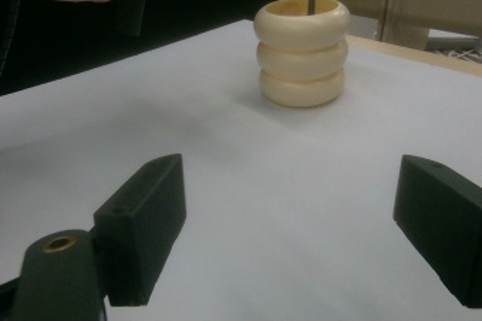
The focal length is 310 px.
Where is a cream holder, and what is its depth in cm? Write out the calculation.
Location: (302, 47)
Edges: (258, 51), (347, 51)
Size in pixels = 347 - 258 = 89 px
True size ≈ 9.4 cm
Distance from the camera = focal length · true size / size in pixels = 310 · 9.4 / 89 = 32.7 cm
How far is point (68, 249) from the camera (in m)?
0.061
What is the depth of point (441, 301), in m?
0.173
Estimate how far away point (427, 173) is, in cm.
8.8
